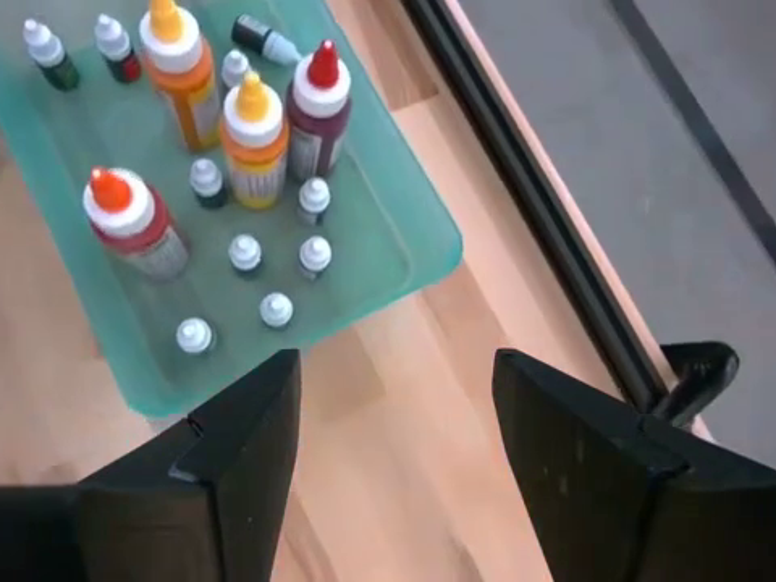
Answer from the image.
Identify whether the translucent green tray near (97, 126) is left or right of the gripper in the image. left
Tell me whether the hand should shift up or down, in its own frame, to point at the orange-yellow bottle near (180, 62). up
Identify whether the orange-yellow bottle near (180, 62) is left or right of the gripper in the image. left
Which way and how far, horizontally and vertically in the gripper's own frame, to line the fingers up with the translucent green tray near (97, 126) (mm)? 178 left and 36 up
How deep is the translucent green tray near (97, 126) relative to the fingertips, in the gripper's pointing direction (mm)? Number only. 251
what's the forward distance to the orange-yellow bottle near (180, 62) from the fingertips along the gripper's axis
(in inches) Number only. 7.1
